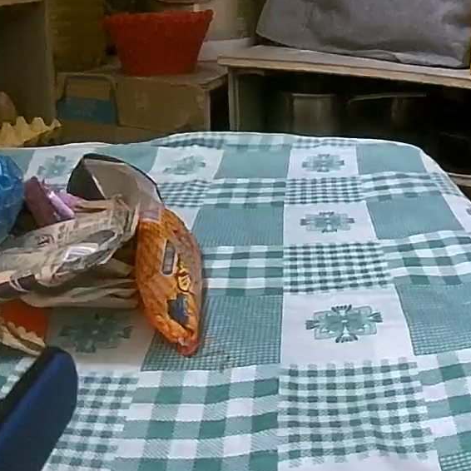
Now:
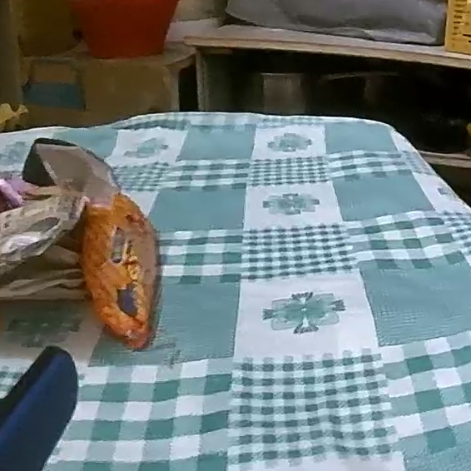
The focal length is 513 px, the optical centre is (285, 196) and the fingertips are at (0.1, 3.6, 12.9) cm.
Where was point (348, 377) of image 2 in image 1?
[386, 383]
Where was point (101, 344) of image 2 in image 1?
[152, 350]
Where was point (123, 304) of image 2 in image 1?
[174, 313]
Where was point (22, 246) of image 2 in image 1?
[82, 256]
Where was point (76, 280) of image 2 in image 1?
[129, 290]
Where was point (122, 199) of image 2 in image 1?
[169, 214]
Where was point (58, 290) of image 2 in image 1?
[111, 298]
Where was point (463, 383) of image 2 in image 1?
out of view
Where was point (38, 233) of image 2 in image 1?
[95, 244]
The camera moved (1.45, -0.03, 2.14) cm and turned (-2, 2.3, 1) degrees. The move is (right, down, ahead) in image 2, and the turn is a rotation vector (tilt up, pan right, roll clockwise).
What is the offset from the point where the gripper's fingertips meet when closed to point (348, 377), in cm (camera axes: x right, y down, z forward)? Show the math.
In image 1: (386, 383)
Lens distortion: too large to triangulate
Depth ≈ 25.5 cm
Right of the camera ≈ 3.3 cm
Down from the camera ≈ 9.5 cm
Offset = (right, down, depth) - fingertips = (3.3, 9.5, 25.5) - (0.1, 3.6, 12.9) = (3.2, 5.9, 12.6) cm
Between the fingers? no
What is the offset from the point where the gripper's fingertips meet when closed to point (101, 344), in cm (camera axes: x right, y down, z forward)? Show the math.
In image 1: (152, 350)
Lens distortion: too large to triangulate
Depth ≈ 27.1 cm
Right of the camera ≈ -10.6 cm
Down from the camera ≈ 8.4 cm
Offset = (right, down, depth) - fingertips = (-10.6, 8.4, 27.1) - (0.1, 3.6, 12.9) = (-10.7, 4.8, 14.2) cm
Between the fingers? no
